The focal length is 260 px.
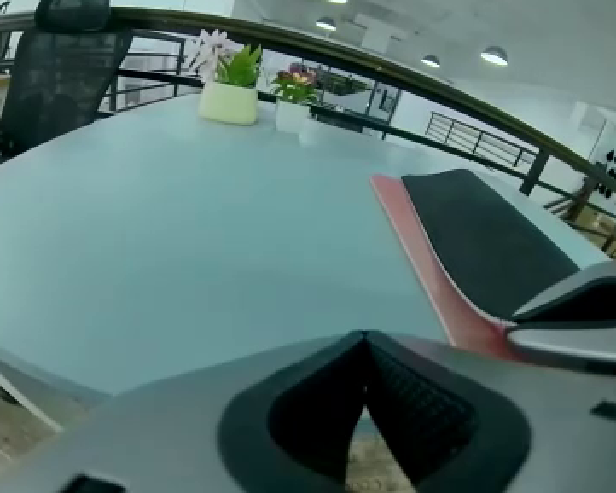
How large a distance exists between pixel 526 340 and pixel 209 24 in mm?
1035

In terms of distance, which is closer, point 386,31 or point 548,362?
point 548,362

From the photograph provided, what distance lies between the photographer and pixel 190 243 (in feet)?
0.66

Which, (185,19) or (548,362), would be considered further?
(185,19)

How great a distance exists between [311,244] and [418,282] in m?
0.10

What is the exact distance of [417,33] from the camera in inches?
174.78

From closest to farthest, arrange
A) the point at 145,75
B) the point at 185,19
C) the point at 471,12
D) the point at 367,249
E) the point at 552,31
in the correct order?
1. the point at 367,249
2. the point at 185,19
3. the point at 145,75
4. the point at 552,31
5. the point at 471,12

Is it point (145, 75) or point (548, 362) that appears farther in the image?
point (145, 75)

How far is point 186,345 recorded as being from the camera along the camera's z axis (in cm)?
13.6

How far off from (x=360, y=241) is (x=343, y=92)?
24.377ft

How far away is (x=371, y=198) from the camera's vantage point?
342 millimetres

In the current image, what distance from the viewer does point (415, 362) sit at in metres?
0.08

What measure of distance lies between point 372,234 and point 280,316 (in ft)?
0.48

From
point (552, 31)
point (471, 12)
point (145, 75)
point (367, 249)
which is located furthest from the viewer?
point (471, 12)

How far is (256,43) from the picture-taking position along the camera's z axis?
2.261 feet

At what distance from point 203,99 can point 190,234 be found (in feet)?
1.30

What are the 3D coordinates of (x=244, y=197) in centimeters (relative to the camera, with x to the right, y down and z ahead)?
(-6.8, -5.2, 27.3)

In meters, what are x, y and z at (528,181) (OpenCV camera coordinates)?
(1.089, -0.296, 0.961)

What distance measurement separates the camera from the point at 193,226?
0.22 meters

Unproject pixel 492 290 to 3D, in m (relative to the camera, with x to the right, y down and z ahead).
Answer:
(0.164, 0.046, 0.197)

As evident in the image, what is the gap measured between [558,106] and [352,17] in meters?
4.89

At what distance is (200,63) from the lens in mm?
429

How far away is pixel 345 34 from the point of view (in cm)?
503.5
